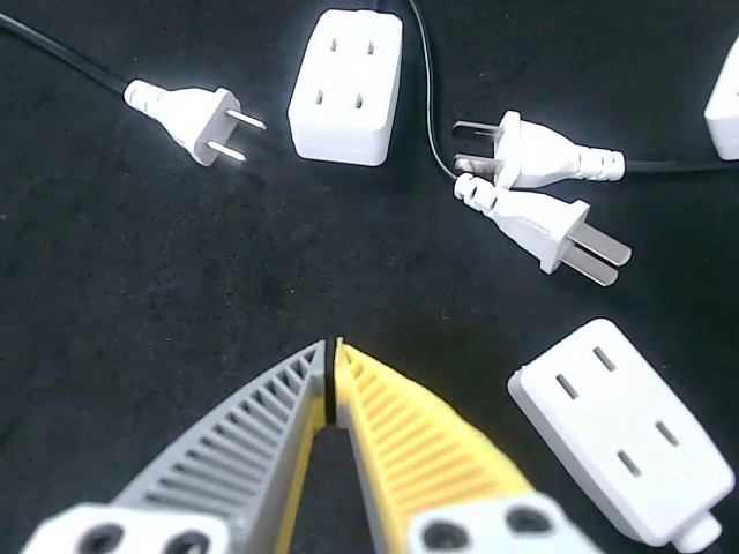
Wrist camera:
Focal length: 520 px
Range to the spot at (342,352)? No need to be exact.
127 millimeters
Checking: how far is the spot at (120,233) from my camera right now? No need to be exact.
171 millimeters
So how far away from us is the spot at (233,211) in this picture? No need to be exact.
171 millimeters
What's the distance from my viewpoint to the spot at (320,413)? No need to be exact.
119 millimeters
Say which is more distant from the camera: the spot at (17,134) or the spot at (88,427).
the spot at (17,134)
